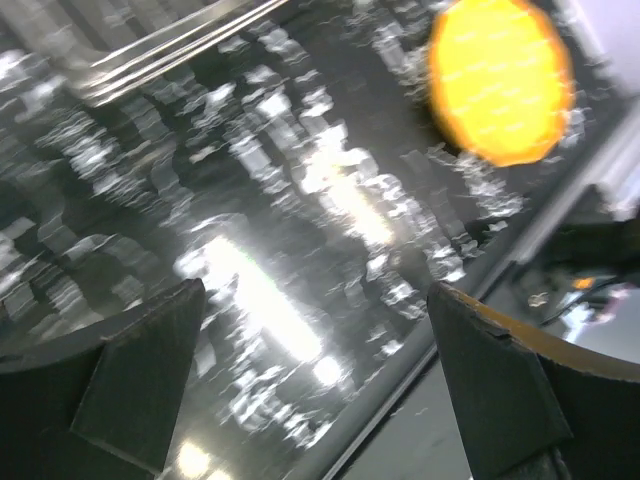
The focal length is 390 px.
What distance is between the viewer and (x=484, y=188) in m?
0.43

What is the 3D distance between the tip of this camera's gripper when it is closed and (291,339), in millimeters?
207

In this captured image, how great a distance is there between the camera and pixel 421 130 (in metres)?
0.41

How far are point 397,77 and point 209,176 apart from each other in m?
0.22

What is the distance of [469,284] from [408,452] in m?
0.18

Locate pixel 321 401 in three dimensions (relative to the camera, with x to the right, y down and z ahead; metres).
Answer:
(0.000, 0.143, 0.352)

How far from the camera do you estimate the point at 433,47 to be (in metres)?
0.41

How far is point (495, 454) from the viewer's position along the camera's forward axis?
0.311ft

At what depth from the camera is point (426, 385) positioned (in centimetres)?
39.2

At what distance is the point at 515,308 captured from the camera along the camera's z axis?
441mm

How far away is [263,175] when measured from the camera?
13.46 inches

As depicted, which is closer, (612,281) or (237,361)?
(237,361)

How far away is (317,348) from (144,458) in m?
0.26

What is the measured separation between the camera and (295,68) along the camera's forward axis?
1.172 ft

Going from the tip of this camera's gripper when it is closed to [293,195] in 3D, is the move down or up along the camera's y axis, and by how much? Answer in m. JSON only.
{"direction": "up", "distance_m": 0.063}

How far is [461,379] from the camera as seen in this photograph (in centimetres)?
11.7

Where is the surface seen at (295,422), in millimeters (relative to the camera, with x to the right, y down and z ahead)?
(-23, 158, 342)

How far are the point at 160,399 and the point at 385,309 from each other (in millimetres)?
292

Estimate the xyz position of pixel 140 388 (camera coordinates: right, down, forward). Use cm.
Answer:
(-4.5, 3.6, 9.7)

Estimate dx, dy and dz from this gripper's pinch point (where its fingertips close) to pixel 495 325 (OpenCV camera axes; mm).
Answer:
(47, 2, -49)

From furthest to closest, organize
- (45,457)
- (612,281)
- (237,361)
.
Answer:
(612,281) > (237,361) > (45,457)

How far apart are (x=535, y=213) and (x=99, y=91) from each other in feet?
1.52

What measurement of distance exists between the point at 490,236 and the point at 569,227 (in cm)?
11.5

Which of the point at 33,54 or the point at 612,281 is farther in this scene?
the point at 612,281

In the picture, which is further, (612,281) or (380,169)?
(612,281)

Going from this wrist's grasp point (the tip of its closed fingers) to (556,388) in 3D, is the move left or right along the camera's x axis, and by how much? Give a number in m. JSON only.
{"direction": "right", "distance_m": 0.045}

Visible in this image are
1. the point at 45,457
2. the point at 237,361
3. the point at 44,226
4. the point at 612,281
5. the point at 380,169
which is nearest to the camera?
the point at 45,457
